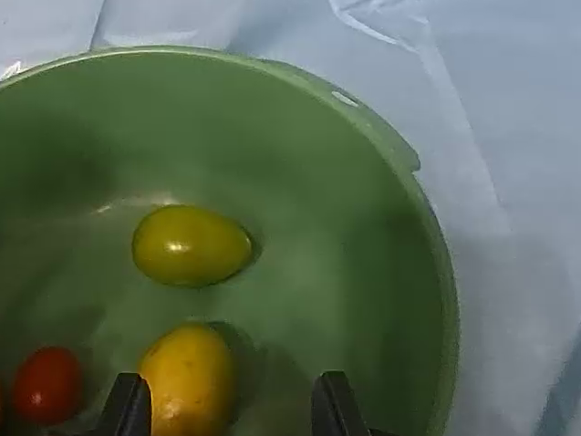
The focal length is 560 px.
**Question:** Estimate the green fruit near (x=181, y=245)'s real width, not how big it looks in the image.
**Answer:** about 3.1 cm

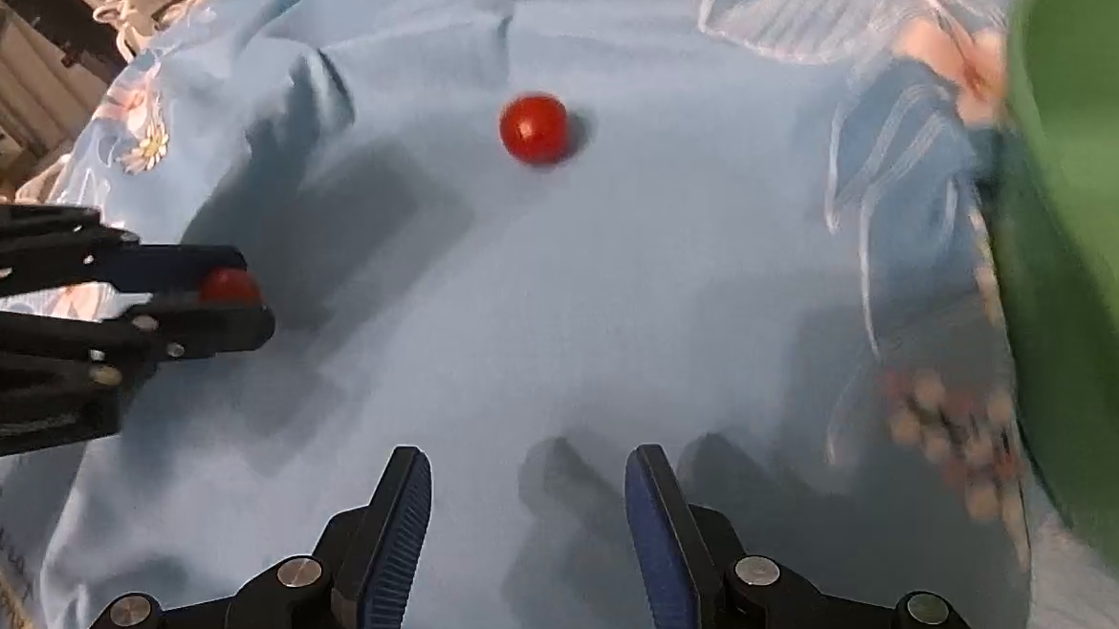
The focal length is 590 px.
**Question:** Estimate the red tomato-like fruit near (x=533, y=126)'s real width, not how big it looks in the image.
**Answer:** about 2.5 cm

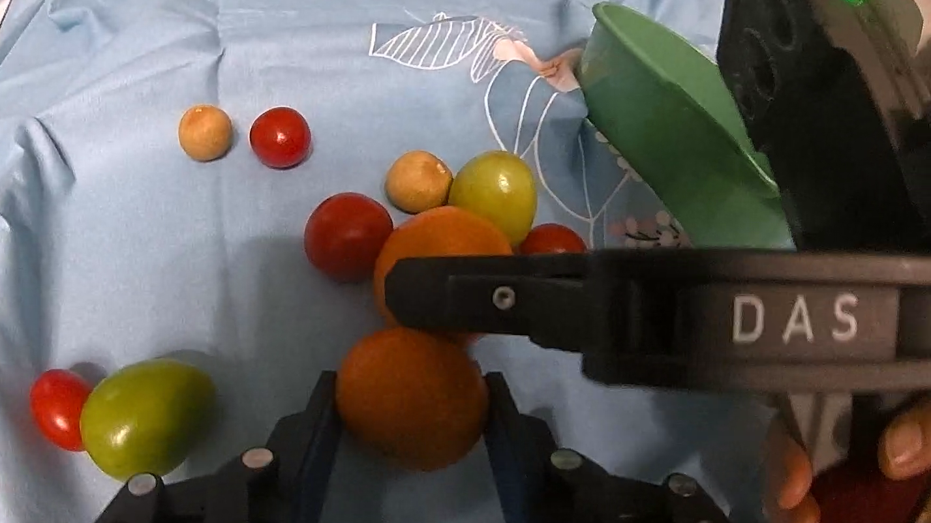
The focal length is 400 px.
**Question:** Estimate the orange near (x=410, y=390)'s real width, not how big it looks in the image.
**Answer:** about 4.1 cm

